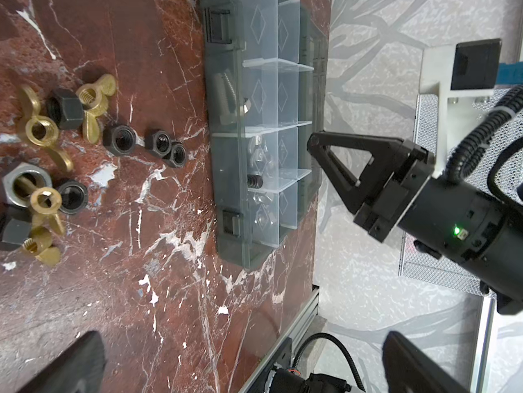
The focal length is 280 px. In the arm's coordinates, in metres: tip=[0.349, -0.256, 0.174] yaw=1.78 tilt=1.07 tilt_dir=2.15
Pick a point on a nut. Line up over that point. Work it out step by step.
Nut: at (11, 226)
Going straight down, the gripper lands at: (36, 259)
Gap right in the picture ≈ -0.014 m
Gap up in the picture ≈ 0.024 m
Picture right, in the arm's axes = (cos(yaw), sin(yaw)) = (cos(1.78), sin(1.78)) = (-0.208, 0.978)
Picture up, in the arm's axes = (-sin(yaw), cos(yaw)) = (-0.978, -0.208)
Move = gap right × picture right + gap up × picture up = -0.014 × (-0.208, 0.978) + 0.024 × (-0.978, -0.208) = (-0.021, -0.019) m
Goal = tip + move = (0.349, -0.256) + (-0.021, -0.019) = (0.328, -0.275) m
Distance to move = √((-0.021)² + (-0.019)²) = 0.028 m
Already lined up (within 0.02 m)? 0.028 ≥ 0.02, so no
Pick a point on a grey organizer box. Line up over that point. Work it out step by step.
Grey organizer box: at (265, 44)
Going straight down, the gripper lands at: (36, 259)
Gap right in the picture ≈ 0.222 m
Gap up in the picture ≈ 0.170 m
Picture right, in the arm's axes = (cos(yaw), sin(yaw)) = (cos(1.78), sin(1.78)) = (-0.208, 0.978)
Picture up, in the arm's axes = (-sin(yaw), cos(yaw)) = (-0.978, -0.208)
Move = gap right × picture right + gap up × picture up = 0.222 × (-0.208, 0.978) + 0.170 × (-0.978, -0.208) = (-0.212, 0.182) m
Goal = tip + move = (0.349, -0.256) + (-0.212, 0.182) = (0.137, -0.074) m
Distance to move = √((-0.212)² + 0.182²) = 0.279 m
Already lined up (within 0.02 m)? 0.279 ≥ 0.02, so no
